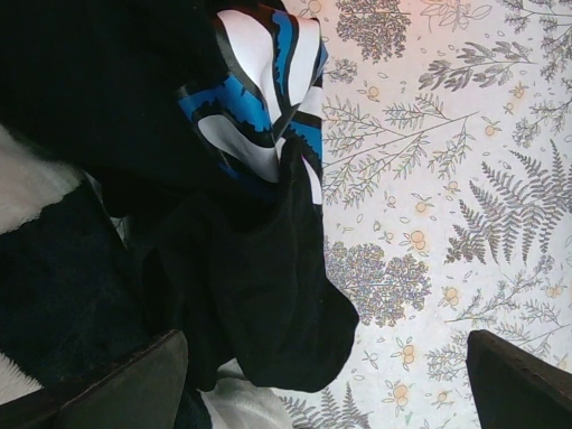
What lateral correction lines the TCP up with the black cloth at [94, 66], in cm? left 11.3 cm
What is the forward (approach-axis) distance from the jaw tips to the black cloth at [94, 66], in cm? 14.1 cm
